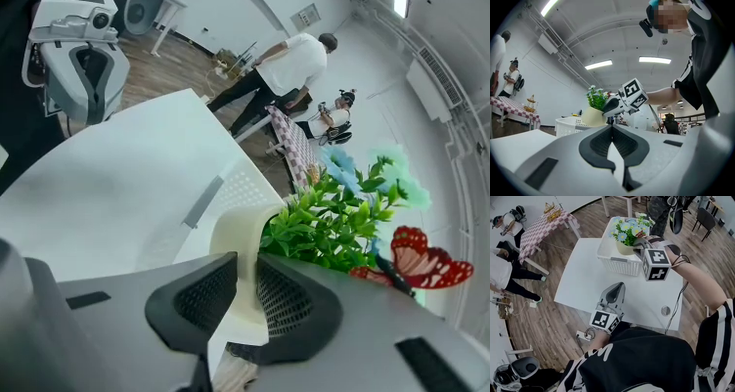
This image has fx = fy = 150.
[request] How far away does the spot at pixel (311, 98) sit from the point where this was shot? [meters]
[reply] About 2.28 m
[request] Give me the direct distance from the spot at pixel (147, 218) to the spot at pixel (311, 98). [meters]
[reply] About 3.11 m
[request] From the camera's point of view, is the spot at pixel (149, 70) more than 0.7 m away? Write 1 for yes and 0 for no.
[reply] 1
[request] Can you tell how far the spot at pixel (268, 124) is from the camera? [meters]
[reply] About 2.90 m
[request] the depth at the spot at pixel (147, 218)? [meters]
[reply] About 0.30 m
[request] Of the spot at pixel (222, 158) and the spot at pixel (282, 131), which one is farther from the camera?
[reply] The spot at pixel (282, 131)
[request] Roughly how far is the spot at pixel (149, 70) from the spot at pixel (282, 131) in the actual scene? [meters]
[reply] About 1.62 m
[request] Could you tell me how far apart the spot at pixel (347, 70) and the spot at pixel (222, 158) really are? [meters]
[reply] About 3.21 m
